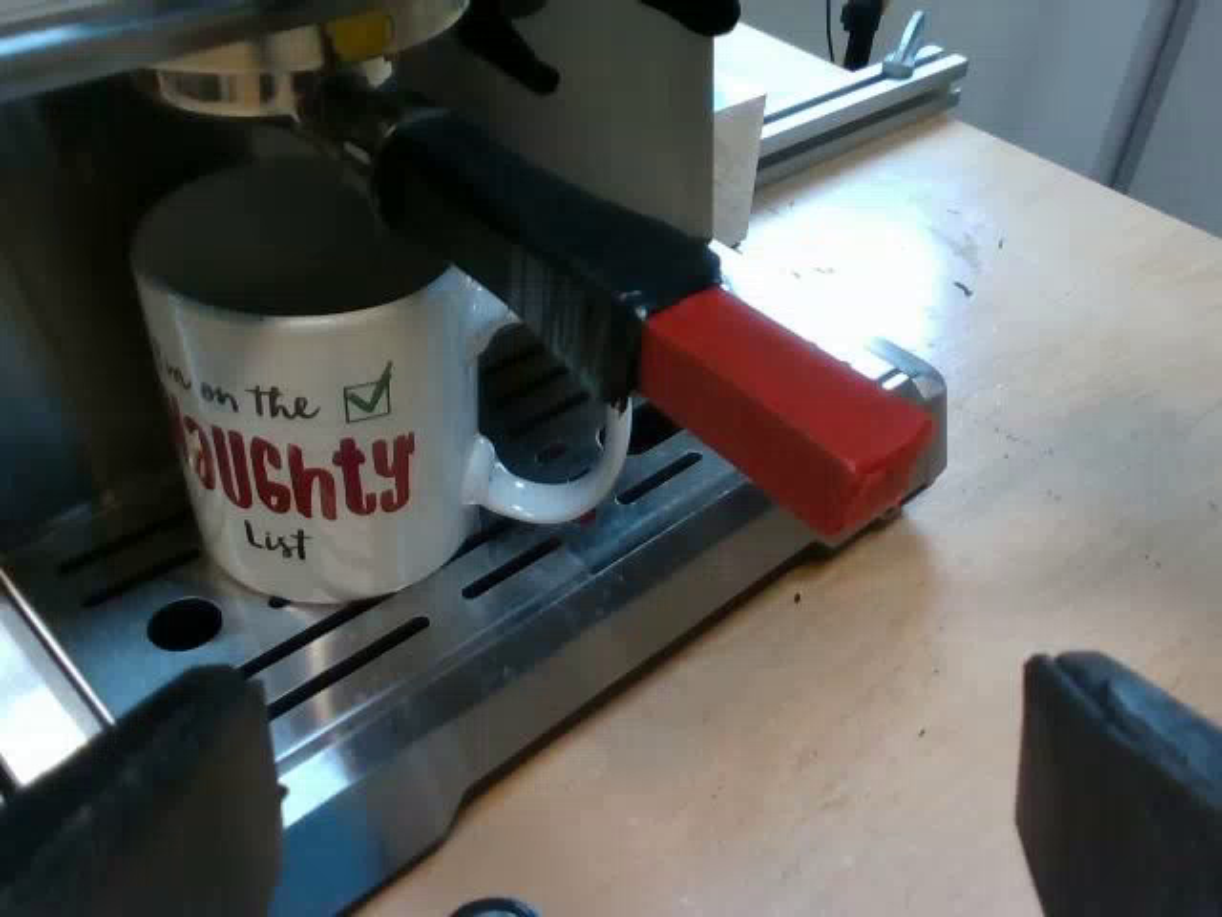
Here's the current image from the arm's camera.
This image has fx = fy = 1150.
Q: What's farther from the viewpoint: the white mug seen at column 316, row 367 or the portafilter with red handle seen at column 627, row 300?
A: Looks like the white mug.
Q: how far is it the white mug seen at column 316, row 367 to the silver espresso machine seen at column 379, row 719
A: roughly 9.2 cm
